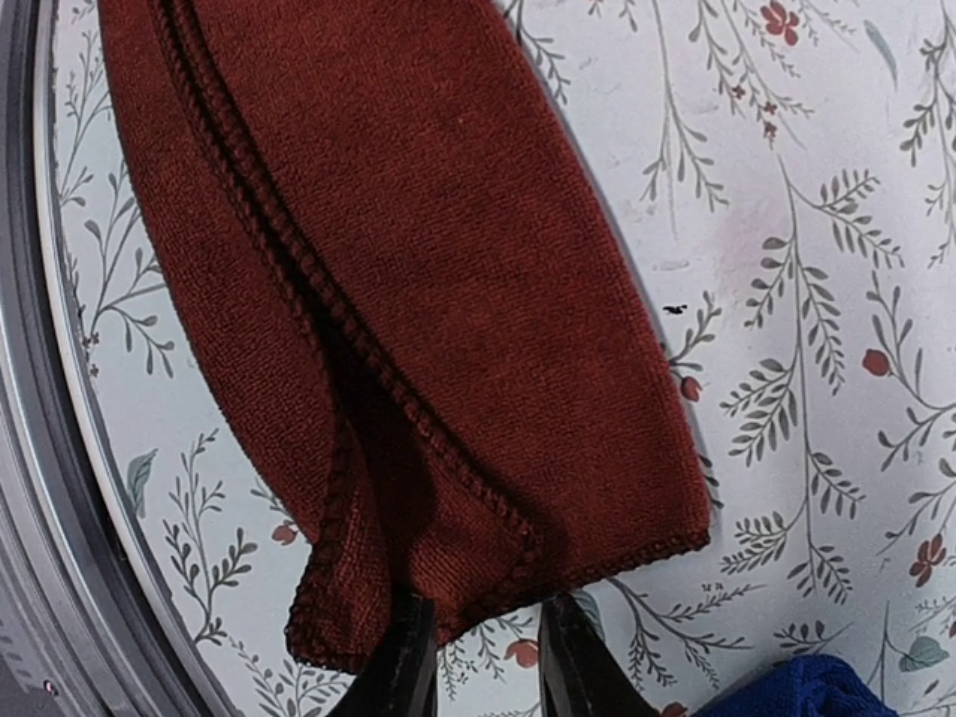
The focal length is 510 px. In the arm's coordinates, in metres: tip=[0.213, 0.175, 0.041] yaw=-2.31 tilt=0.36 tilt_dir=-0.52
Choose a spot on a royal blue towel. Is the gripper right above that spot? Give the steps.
Royal blue towel: pixel (817, 686)
Going straight down, the gripper lands at: (494, 560)
Offset right in the picture ≈ 0.103 m
Offset up in the picture ≈ -0.056 m
Picture right, in the arm's axes = (cos(yaw), sin(yaw)) = (cos(-2.31), sin(-2.31)) = (-0.674, -0.739)
Picture up, in the arm's axes = (-sin(yaw), cos(yaw)) = (0.739, -0.674)
Move = offset right · picture right + offset up · picture up = 0.103 · (-0.674, -0.739) + (-0.056) · (0.739, -0.674) = (-0.111, -0.038) m
Goal = tip + move = (0.213, 0.175) + (-0.111, -0.038) = (0.102, 0.137) m
Distance to move = √((-0.111)² + (-0.038)²) = 0.117 m
Lined up (within 0.02 m)? 0.117 ≥ 0.02, so no
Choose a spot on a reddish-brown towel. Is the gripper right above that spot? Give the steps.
Reddish-brown towel: pixel (413, 317)
Going straight down, the gripper lands at: (494, 560)
Offset right in the picture ≈ -0.018 m
Offset up in the picture ≈ 0.060 m
Picture right, in the arm's axes = (cos(yaw), sin(yaw)) = (cos(-2.31), sin(-2.31)) = (-0.674, -0.739)
Picture up, in the arm's axes = (-sin(yaw), cos(yaw)) = (0.739, -0.674)
Move = offset right · picture right + offset up · picture up = -0.018 · (-0.674, -0.739) + 0.060 · (0.739, -0.674) = (0.056, -0.027) m
Goal = tip + move = (0.213, 0.175) + (0.056, -0.027) = (0.269, 0.148) m
Distance to move = √(0.056² + (-0.027)²) = 0.062 m
Lined up (within 0.02 m)? 0.062 ≥ 0.02, so no
